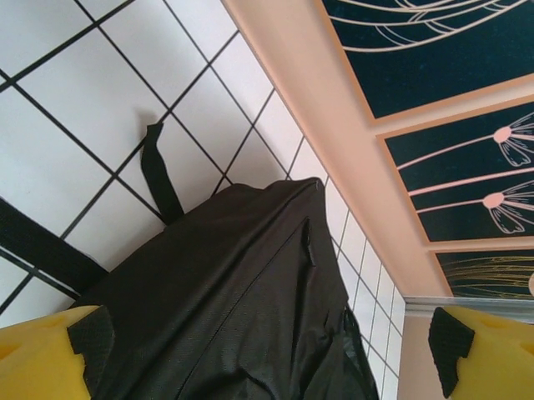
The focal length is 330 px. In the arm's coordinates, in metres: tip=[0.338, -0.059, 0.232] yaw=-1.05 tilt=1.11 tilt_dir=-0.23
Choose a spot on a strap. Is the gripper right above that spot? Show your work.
Strap: at (158, 179)
Going straight down, the gripper lands at: (7, 301)
Gap right in the image ≈ 0.107 m
Gap up in the image ≈ 0.114 m
Image right, in the arm's axes = (cos(yaw), sin(yaw)) = (cos(-1.05), sin(-1.05)) = (0.498, -0.867)
Image up, in the arm's axes = (-sin(yaw), cos(yaw)) = (0.867, 0.498)
Move = gap right × image right + gap up × image up = 0.107 × (0.498, -0.867) + 0.114 × (0.867, 0.498) = (0.152, -0.036) m
Target = tip + move = (0.338, -0.059) + (0.152, -0.036) = (0.490, -0.095) m
Distance to move = √(0.152² + (-0.036)²) = 0.156 m
Lined up (within 0.02 m)? 0.156 ≥ 0.02, so no
